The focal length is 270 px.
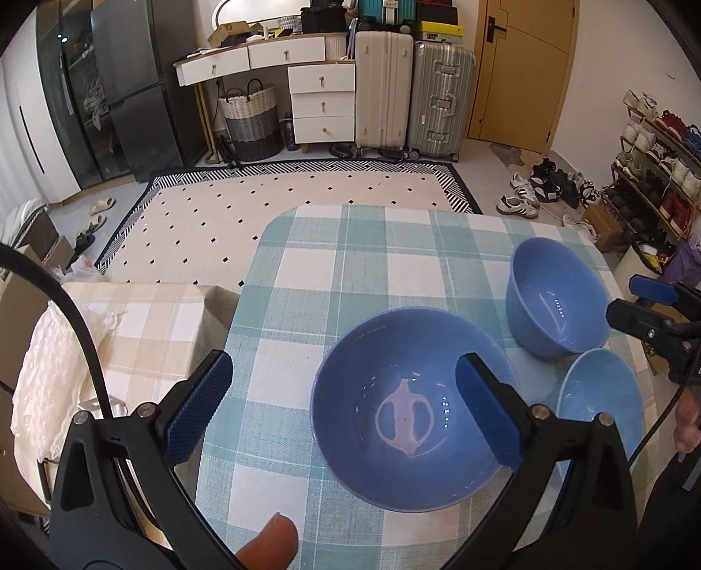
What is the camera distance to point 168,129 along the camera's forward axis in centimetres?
142.7

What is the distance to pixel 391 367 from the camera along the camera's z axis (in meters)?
0.306

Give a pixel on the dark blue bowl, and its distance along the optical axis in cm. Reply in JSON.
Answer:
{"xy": [412, 408], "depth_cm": 30.2}

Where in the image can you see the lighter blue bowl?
(602, 404)

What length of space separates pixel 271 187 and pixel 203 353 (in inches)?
53.29

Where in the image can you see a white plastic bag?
(54, 372)

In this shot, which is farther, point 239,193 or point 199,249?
point 239,193

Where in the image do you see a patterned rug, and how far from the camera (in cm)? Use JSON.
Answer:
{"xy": [271, 196], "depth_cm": 153.4}

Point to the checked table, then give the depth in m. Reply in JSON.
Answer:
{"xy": [306, 270], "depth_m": 0.453}

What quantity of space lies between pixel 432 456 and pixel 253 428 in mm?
219

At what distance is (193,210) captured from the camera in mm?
1469

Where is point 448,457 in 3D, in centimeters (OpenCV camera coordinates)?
(10.9, 19.1, 24.2)

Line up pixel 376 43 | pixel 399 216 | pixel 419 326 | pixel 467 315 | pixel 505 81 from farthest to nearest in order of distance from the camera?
pixel 505 81 → pixel 376 43 → pixel 399 216 → pixel 467 315 → pixel 419 326

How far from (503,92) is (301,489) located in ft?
9.402

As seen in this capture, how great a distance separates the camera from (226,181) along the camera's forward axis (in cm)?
166.7

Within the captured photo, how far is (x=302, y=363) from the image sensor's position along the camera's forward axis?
352 millimetres

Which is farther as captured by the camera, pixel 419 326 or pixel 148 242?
pixel 148 242

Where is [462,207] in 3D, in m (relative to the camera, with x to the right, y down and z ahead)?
(0.683, -0.467, 1.503)

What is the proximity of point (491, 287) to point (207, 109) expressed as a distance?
2.325m

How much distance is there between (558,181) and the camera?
5.293 feet

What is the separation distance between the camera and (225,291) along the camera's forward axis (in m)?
0.606

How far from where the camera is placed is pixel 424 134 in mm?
1672
